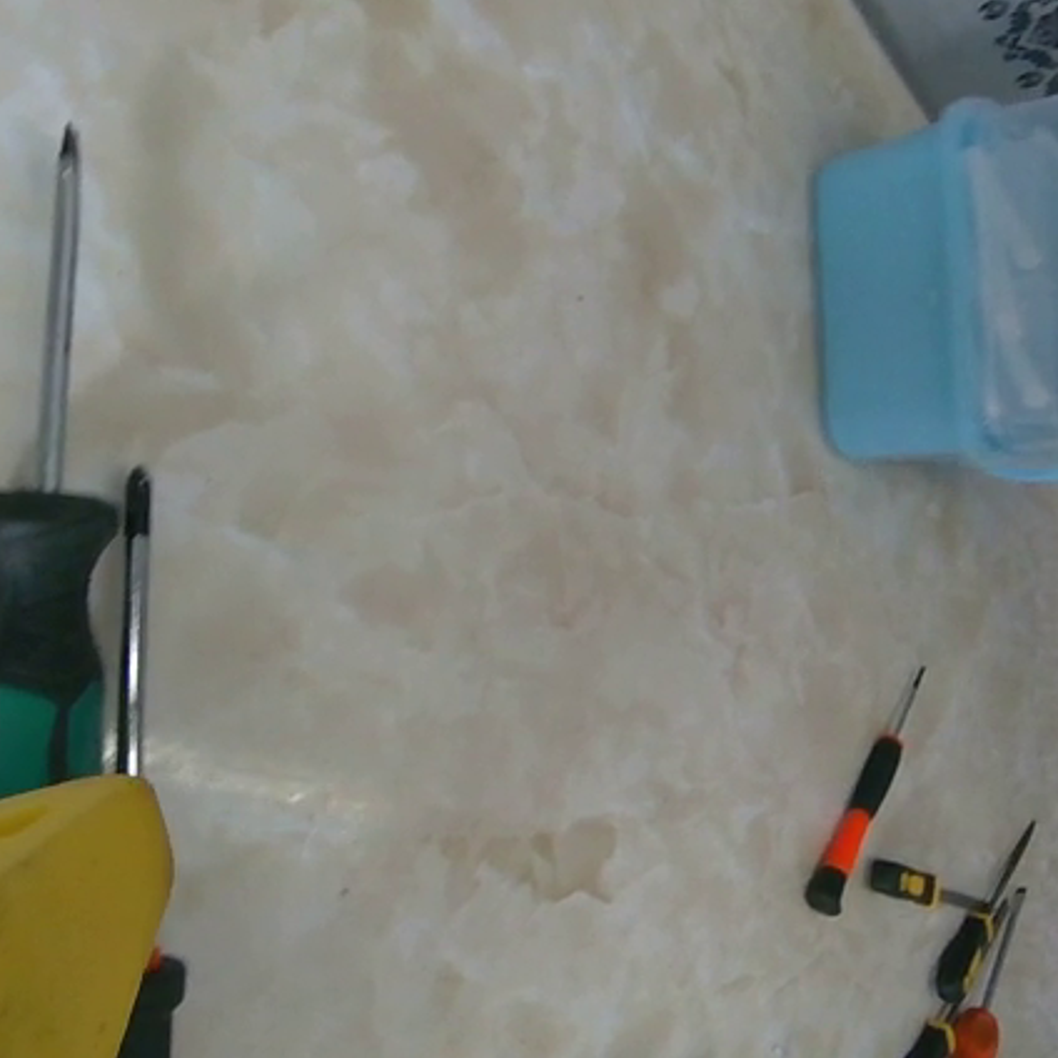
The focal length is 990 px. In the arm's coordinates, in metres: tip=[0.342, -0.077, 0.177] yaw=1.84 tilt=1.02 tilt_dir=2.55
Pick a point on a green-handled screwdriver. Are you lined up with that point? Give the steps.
Green-handled screwdriver: pixel (31, 669)
Where the gripper would land if lowered vertically: (51, 724)
Offset right in the image ≈ -0.004 m
Offset up in the image ≈ 0.009 m
Image right, in the arm's axes = (cos(yaw), sin(yaw)) = (cos(1.84), sin(1.84)) = (-0.266, 0.964)
Image up, in the arm's axes = (-sin(yaw), cos(yaw)) = (-0.964, -0.266)
Move = offset right × image right + offset up × image up = -0.004 × (-0.266, 0.964) + 0.009 × (-0.964, -0.266) = (-0.008, -0.006) m
New position = tip + move = (0.342, -0.077) + (-0.008, -0.006) = (0.334, -0.083) m
Length of the move = √((-0.008)² + (-0.006)²) = 0.010 m
Lined up (within 0.02 m)? 0.010 < 0.02, so yes
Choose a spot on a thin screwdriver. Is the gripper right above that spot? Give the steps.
Thin screwdriver: pixel (824, 892)
Where the gripper would land if lowered vertically: (51, 724)
Offset right in the image ≈ 0.317 m
Offset up in the image ≈ -0.097 m
Image right, in the arm's axes = (cos(yaw), sin(yaw)) = (cos(1.84), sin(1.84)) = (-0.266, 0.964)
Image up, in the arm's axes = (-sin(yaw), cos(yaw)) = (-0.964, -0.266)
Move = offset right × image right + offset up × image up = 0.317 × (-0.266, 0.964) + (-0.097) × (-0.964, -0.266) = (0.009, 0.331) m
New position = tip + move = (0.342, -0.077) + (0.009, 0.331) = (0.351, 0.254) m
Length of the move = √(0.009² + 0.331²) = 0.331 m
Lined up (within 0.02 m)? 0.331 ≥ 0.02, so no
